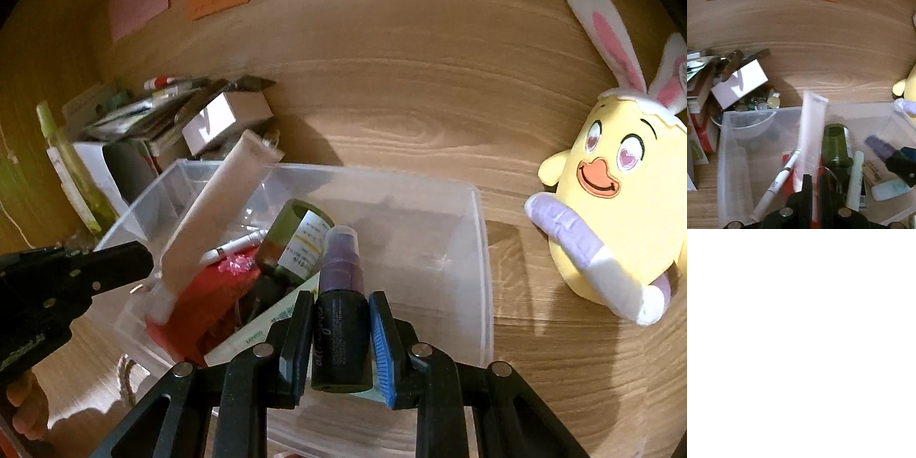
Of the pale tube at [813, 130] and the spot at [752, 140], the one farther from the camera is the spot at [752, 140].
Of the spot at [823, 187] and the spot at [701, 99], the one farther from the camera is the spot at [701, 99].
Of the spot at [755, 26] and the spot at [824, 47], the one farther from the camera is the spot at [824, 47].
